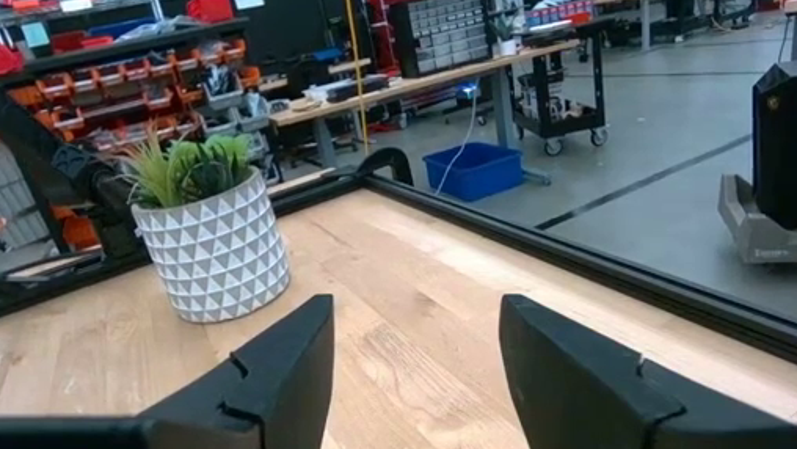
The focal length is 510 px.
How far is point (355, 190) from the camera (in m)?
0.80
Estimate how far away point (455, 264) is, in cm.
50.4
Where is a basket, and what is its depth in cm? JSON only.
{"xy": [484, 171], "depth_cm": 278.1}
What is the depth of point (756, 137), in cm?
161.0
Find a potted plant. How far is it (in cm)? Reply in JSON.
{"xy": [204, 219], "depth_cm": 45.8}
